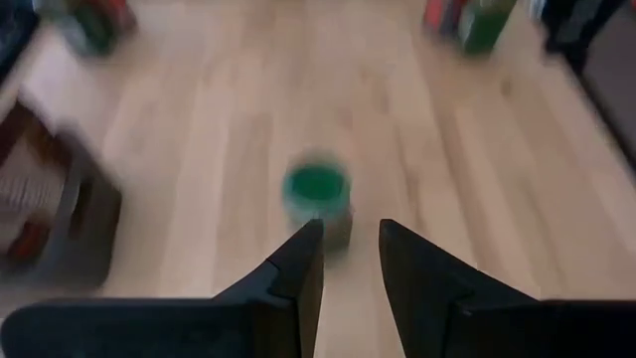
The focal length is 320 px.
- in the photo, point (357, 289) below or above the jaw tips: Below
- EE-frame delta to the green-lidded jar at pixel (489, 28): Right: 18.7 cm, up: 9.7 cm, forward: 31.9 cm
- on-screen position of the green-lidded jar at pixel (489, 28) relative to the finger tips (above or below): Above
